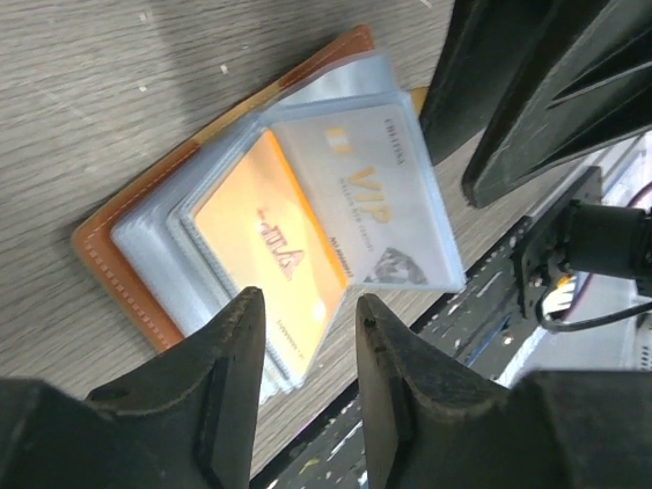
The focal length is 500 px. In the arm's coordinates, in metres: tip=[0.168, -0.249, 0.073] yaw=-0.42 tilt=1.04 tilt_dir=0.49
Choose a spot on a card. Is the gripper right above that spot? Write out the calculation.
Card: at (256, 224)
Going straight down, the gripper lands at: (237, 282)
Offset right in the image ≈ 0.011 m
Offset up in the image ≈ 0.020 m
Image right, in the arm's axes = (cos(yaw), sin(yaw)) = (cos(-0.42), sin(-0.42)) = (0.913, -0.408)
Image up, in the arm's axes = (-sin(yaw), cos(yaw)) = (0.408, 0.913)
Move = offset right × image right + offset up × image up = 0.011 × (0.913, -0.408) + 0.020 × (0.408, 0.913) = (0.018, 0.014) m
New position = tip + move = (0.168, -0.249) + (0.018, 0.014) = (0.186, -0.235) m
Length of the move = √(0.018² + 0.014²) = 0.023 m
Lined up (within 0.02 m)? 0.023 ≥ 0.02, so no
